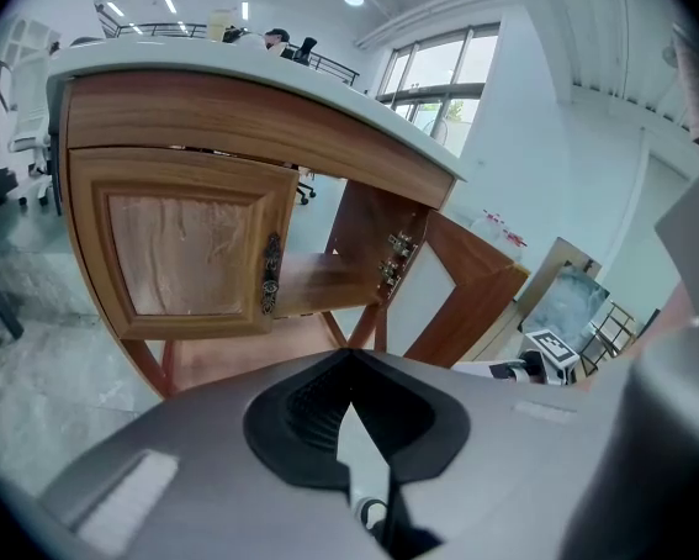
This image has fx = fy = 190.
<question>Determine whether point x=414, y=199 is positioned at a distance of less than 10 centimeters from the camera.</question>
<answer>no</answer>
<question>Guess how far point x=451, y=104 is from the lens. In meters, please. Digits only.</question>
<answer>2.371</answer>
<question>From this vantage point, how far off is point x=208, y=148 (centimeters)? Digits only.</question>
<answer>12.4</answer>
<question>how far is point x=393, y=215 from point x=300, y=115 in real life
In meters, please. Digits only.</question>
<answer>0.319</answer>
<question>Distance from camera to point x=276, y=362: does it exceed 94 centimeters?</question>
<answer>no</answer>
